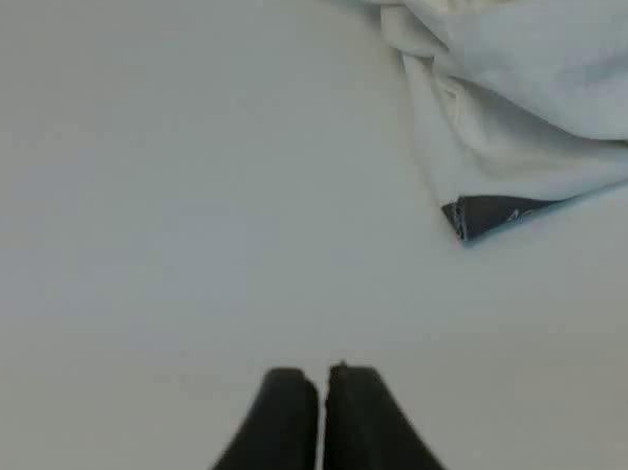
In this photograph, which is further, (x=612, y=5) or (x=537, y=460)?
(x=612, y=5)

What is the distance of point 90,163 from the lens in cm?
37.2

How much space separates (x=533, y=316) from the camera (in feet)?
0.997

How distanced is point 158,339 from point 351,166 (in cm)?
10.4

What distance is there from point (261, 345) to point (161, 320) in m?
0.035

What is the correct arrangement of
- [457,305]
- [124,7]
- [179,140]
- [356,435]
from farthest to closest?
[124,7] > [179,140] > [457,305] > [356,435]

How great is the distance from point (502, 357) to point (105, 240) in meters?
0.145

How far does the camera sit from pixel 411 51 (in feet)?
1.223

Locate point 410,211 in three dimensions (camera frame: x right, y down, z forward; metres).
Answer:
(0.035, -0.008, 0.341)

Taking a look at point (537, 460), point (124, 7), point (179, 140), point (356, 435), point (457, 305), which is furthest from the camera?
point (124, 7)

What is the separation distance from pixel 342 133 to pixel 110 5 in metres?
0.155

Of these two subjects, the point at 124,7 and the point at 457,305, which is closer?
the point at 457,305

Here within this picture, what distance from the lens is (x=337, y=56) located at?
41.7 cm

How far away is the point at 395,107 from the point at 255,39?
0.084m

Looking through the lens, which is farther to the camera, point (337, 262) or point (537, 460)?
point (337, 262)

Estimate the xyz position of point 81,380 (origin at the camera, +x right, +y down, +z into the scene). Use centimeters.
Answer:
(-7.2, 4.5, 29.4)

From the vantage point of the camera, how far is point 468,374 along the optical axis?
11.38 inches

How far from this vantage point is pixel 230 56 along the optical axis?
16.60 inches

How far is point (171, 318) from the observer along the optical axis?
0.311m

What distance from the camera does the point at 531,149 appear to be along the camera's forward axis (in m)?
0.345

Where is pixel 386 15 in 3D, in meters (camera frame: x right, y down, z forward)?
(0.030, -0.091, 0.387)

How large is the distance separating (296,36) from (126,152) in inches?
4.11

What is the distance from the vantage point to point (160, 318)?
0.311 metres
